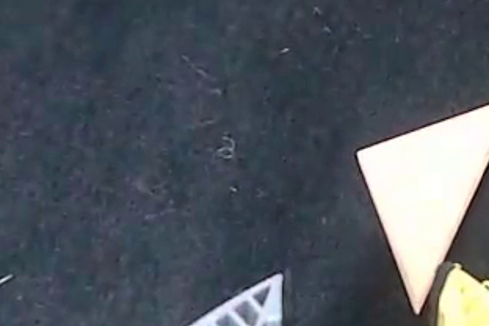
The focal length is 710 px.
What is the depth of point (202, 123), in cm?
15.5
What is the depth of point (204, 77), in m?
0.16
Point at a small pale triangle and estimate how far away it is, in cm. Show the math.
Pixel: (431, 185)
Edge pixels: (359, 150), (469, 204)
Apparent size = sqrt((469 - 359)^2 + (204 - 150)^2) = 123 px
Physical size ≈ 2.6 cm
Depth = focal length * physical size / apparent size = 710 * 2.6 / 123 = 15.0 cm
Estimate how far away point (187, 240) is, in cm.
15.4
